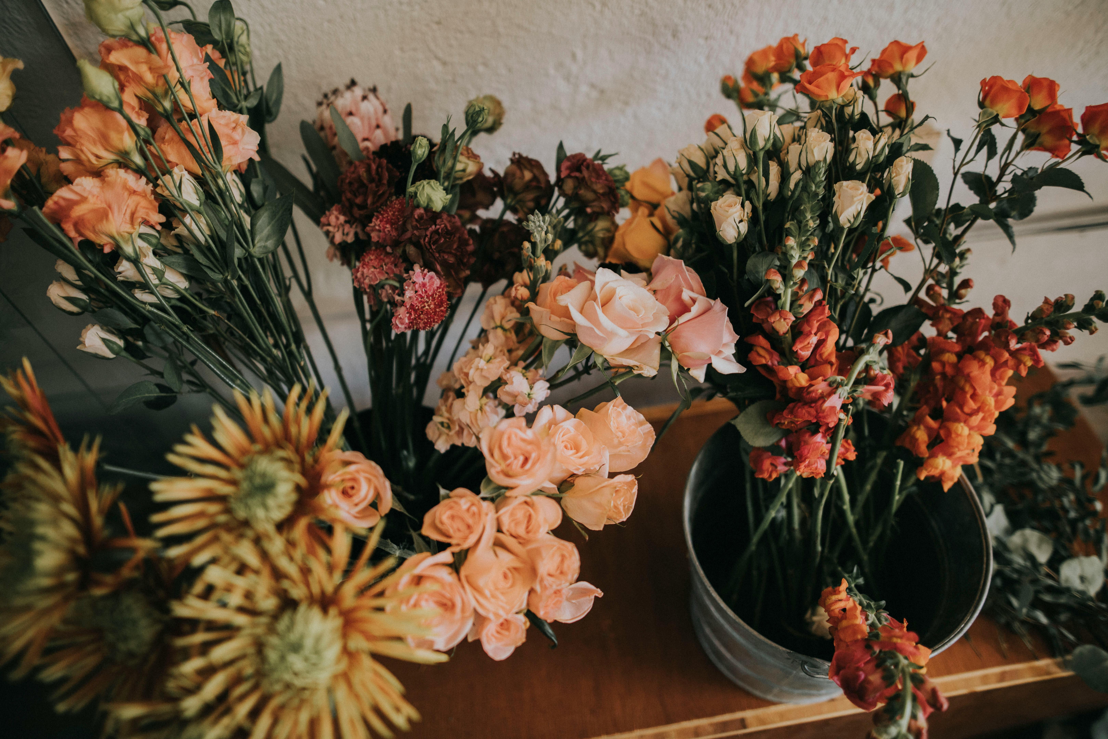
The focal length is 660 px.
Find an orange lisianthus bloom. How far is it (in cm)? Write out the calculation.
Position in the image: (104, 207)
Edges: (42, 214), (156, 203)
Apparent size = sqrt((156 - 42)^2 + (214 - 203)^2) = 115 px
True size ≈ 6.8 cm
Depth = focal length * true size / apparent size = 660 * 6.8 / 115 = 39.0 cm
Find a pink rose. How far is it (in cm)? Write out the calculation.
Position in the image: (618, 320)
Edges: (580, 283), (658, 359)
Apparent size = sqrt((658 - 580)^2 + (359 - 283)^2) = 109 px
True size ≈ 7.1 cm
Depth = focal length * true size / apparent size = 660 * 7.1 / 109 = 43.0 cm
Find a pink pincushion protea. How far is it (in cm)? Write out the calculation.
Position in the image: (356, 117)
Edges: (317, 104), (398, 136)
Apparent size = sqrt((398 - 317)^2 + (136 - 104)^2) = 87 px
True size ≈ 7.1 cm
Depth = focal length * true size / apparent size = 660 * 7.1 / 87 = 53.9 cm
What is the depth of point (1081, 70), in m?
0.741
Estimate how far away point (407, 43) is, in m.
0.649
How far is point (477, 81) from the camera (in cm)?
68.9
